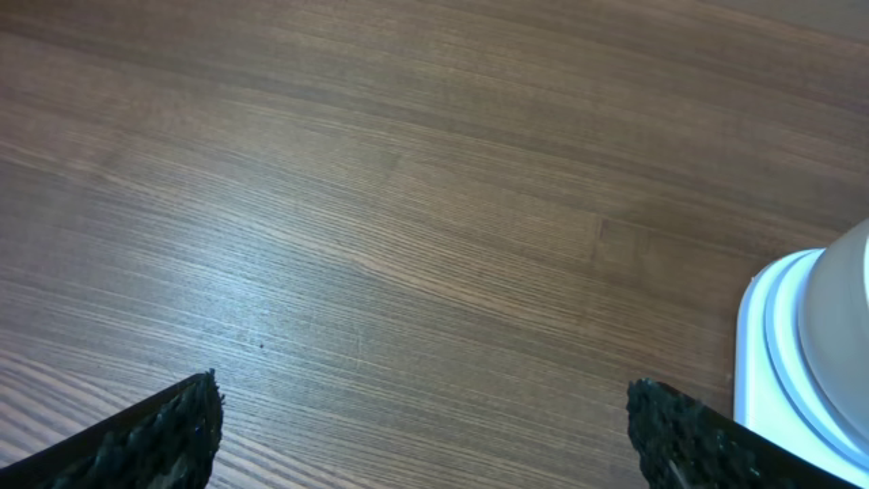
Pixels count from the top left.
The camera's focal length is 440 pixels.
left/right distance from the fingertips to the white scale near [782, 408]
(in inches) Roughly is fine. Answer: Measured left/right from the fingertips, the white scale sits 8 in right.
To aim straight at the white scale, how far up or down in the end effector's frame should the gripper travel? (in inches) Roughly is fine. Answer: From the hand camera's perspective, the white scale is offset from the gripper centerline by 5 in down.
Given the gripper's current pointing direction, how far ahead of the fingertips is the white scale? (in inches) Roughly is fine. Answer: The axial distance from the jaws to the white scale is 5 in.
